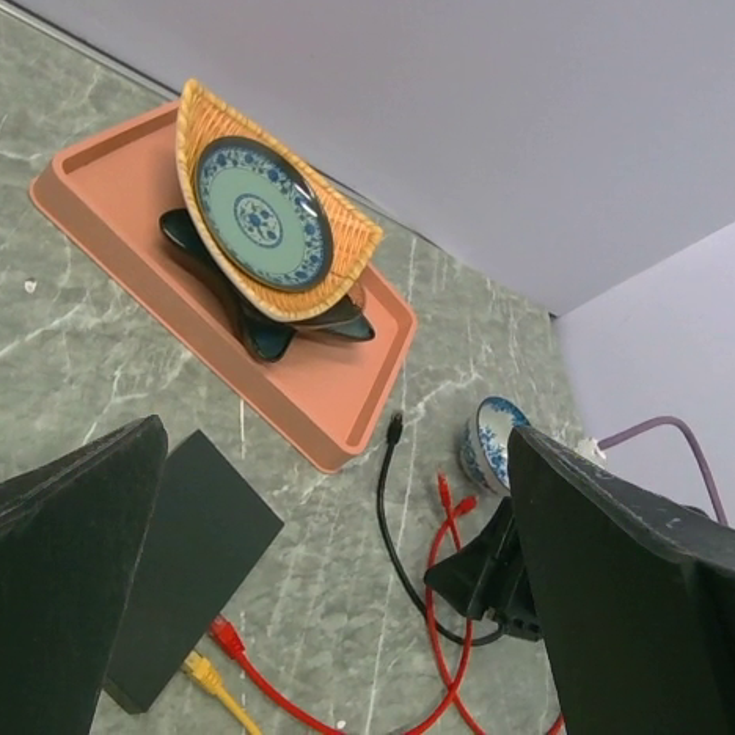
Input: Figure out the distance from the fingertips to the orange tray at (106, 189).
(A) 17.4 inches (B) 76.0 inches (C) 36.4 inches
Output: A
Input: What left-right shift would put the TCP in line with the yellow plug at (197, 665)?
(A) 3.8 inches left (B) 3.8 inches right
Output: A
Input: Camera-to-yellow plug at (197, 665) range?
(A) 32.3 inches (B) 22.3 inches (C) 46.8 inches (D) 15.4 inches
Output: D
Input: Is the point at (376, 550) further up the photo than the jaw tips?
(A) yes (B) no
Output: B
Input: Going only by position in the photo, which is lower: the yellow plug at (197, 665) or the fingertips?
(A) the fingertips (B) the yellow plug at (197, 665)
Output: B
